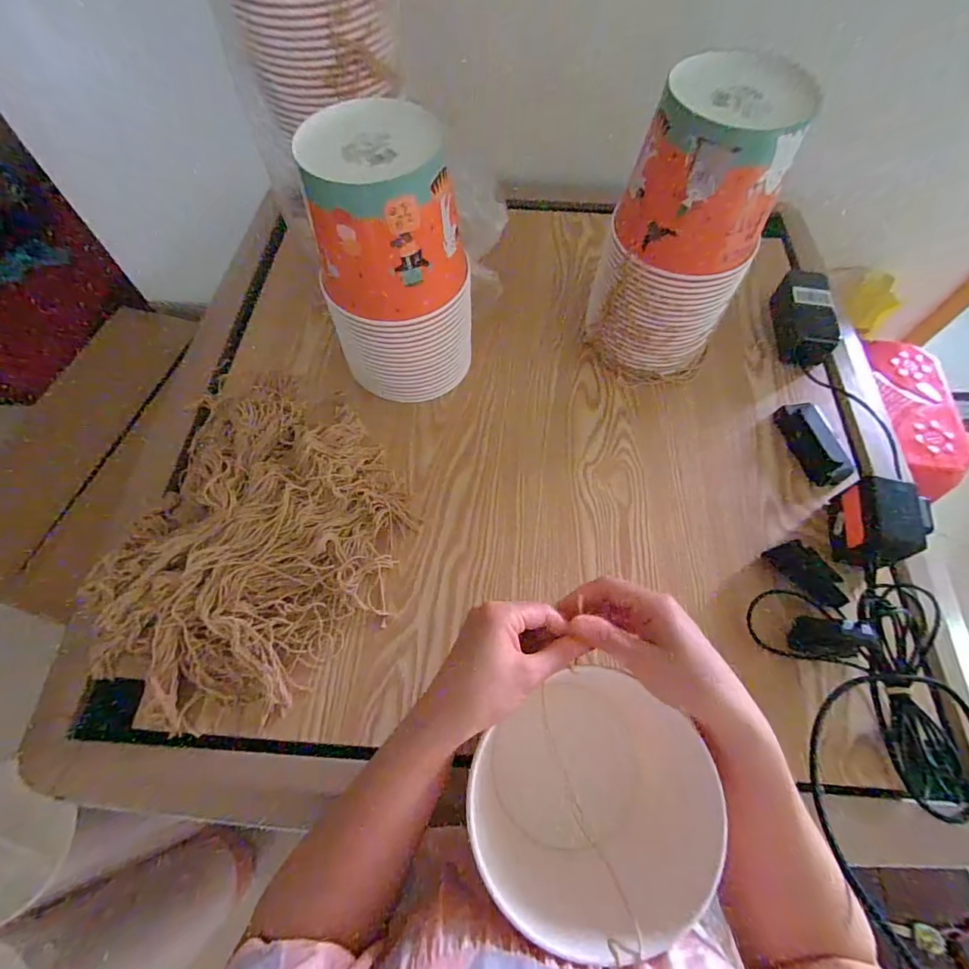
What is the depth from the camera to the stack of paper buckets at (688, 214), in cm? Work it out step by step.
Edges: (762, 52), (625, 372)
Physical size parallel to the image plane ≈ 39.1 cm
Size in the image = √((762 − 625)² + (372 − 52)²) = 348 px
Focal length ≈ 470 px
Distance from the camera = focal length × physical size ÷ size in the image = 470 × 39.1 ÷ 348 = 52.8 cm
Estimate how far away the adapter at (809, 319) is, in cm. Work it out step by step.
Edges: (793, 270), (812, 367)
Physical size parallel to the image plane ≈ 13.6 cm
Size in the image = √((812 − 793)² + (367 − 270)²) = 99 px
Distance from the camera = focal length × physical size ÷ size in the image = 470 × 13.6 ÷ 99 = 64.6 cm
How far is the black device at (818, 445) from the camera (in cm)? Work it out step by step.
Edges: (787, 405), (838, 485)
Physical size parallel to the image plane ≈ 11.5 cm
Size in the image = √((838 − 787)² + (485 − 405)²) = 95 px
Distance from the camera = focal length × physical size ÷ size in the image = 470 × 11.5 ÷ 95 = 56.9 cm
